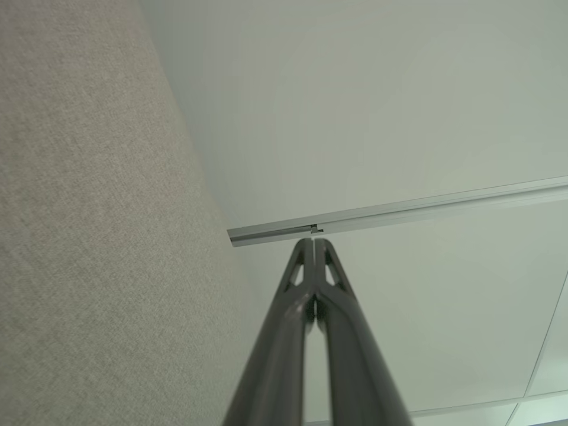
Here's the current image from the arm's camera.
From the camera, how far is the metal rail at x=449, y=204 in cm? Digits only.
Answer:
71.7
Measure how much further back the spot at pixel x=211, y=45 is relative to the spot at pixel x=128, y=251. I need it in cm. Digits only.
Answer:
36.8
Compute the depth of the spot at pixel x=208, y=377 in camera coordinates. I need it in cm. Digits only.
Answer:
29.6
